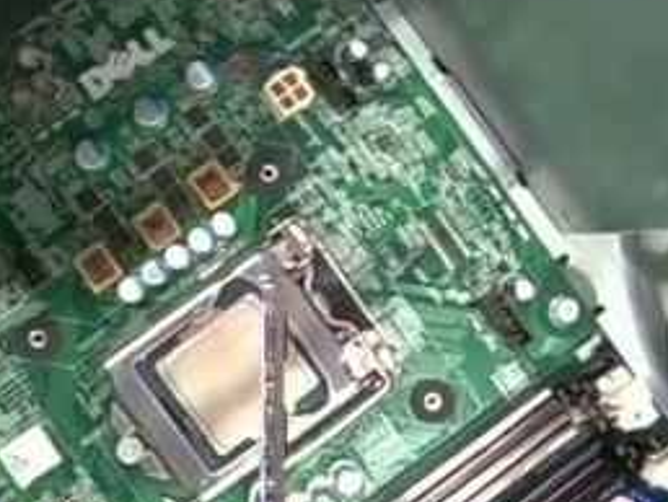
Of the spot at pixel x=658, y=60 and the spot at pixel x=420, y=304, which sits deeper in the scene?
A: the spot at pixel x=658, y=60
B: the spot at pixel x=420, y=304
B
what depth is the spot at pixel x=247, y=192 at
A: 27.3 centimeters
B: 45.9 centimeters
A
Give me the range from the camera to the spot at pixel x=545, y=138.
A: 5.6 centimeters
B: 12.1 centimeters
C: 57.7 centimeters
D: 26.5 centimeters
D
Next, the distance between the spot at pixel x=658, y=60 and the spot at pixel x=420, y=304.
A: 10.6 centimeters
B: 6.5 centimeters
A
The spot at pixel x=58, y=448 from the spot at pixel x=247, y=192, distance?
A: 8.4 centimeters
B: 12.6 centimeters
A
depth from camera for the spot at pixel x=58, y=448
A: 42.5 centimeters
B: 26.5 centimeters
B
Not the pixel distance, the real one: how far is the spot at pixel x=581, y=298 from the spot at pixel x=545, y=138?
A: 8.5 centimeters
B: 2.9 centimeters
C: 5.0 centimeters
C
